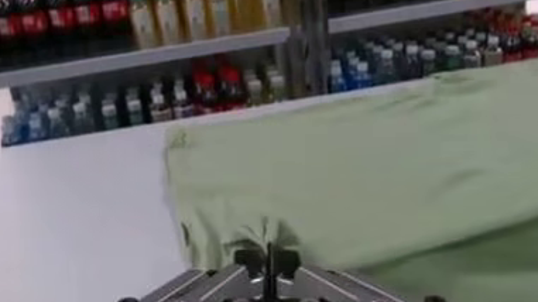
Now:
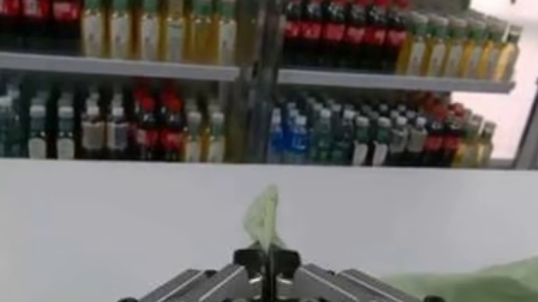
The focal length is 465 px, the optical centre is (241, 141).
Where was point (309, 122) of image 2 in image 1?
[372, 66]
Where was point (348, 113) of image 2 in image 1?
[411, 49]
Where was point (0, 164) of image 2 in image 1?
[74, 143]
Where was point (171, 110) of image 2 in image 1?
[231, 83]
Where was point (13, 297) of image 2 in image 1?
[96, 238]
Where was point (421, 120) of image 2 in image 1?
[493, 39]
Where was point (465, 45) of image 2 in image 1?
out of view
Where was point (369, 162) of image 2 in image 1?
hidden
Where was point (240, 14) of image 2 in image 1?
out of view
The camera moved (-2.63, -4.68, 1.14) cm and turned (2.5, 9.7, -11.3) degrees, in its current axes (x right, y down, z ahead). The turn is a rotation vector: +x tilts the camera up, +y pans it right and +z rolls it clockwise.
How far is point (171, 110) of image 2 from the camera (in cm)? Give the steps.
Same point in image 1: (231, 83)
Lens distortion: small
Corrected for the turn = (231, 83) rotated by (-2.5, -9.7, 11.3) degrees = (162, 94)
Disparity in y = 94 - 110 = -16 px
Pixels from centre = 94 - 141 = -47 px
Depth = (focal length · move down - pixels from centre · move ahead) / disparity = (465 · (-4.68) - (-47) · 1.14) / (-16) = (-2176.2 - (-53.58)) / (-16) = -2122.62 / (-16) = 132.7 cm
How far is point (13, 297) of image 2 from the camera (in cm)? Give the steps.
Same point in image 1: (96, 238)
Lens distortion: small
Corrected for the turn = (96, 238) rotated by (-2.5, -9.7, 11.3) degrees = (-18, 226)
Disparity in y = 226 - 297 = -71 px
Pixels from centre = 226 - 141 = 85 px
Depth = (focal length · move down - pixels from centre · move ahead) / disparity = (465 · (-4.68) - 85 · 1.14) / (-71) = (-2176.2 - 96.9) / (-71) = -2273.1 / (-71) = 32.0 cm
